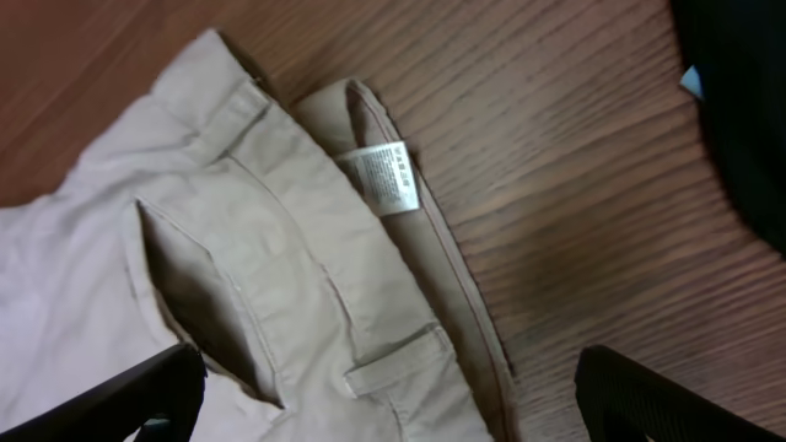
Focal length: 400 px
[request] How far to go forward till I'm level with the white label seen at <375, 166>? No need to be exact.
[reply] About 14 centimeters
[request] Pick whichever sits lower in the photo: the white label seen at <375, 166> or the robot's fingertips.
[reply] The robot's fingertips
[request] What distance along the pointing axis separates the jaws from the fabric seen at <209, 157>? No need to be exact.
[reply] About 13 centimeters
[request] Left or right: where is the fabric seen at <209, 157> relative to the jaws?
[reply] Left
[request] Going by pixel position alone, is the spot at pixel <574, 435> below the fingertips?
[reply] Yes
